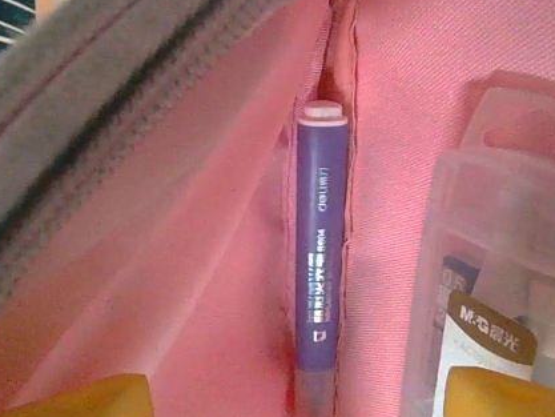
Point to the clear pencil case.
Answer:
(530, 265)

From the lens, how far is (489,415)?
73 millimetres

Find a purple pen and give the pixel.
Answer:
(320, 252)

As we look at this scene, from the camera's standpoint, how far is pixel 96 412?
0.248ft

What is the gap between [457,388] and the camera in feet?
0.280

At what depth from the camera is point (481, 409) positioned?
7.6 cm

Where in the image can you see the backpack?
(190,279)

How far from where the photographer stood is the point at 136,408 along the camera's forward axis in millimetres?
86
